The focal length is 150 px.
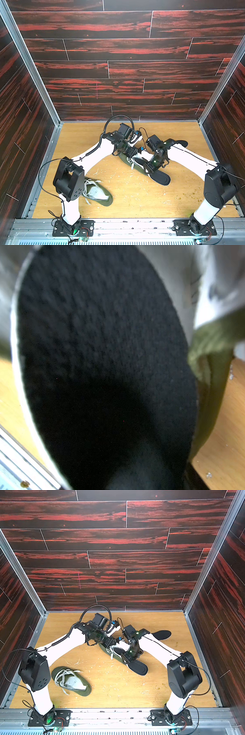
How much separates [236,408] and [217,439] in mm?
41

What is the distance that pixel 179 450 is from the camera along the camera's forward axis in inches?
2.63

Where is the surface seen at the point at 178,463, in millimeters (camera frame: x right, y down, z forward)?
(26, 41, 65)

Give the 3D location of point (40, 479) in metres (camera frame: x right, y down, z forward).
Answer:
(-0.144, 0.186, 0.264)

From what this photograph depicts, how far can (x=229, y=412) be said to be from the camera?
0.154 meters

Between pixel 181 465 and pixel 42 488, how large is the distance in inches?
12.19

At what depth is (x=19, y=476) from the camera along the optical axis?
27.8 cm

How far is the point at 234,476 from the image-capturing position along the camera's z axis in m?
0.169

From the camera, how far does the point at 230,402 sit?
0.151m

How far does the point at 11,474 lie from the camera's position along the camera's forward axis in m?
0.281

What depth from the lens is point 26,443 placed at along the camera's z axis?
253 millimetres

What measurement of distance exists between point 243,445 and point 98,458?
0.182 metres

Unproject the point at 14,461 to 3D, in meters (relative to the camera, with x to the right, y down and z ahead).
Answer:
(-0.195, 0.159, 0.271)

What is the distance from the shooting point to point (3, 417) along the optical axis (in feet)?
0.830

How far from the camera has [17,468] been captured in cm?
27.5
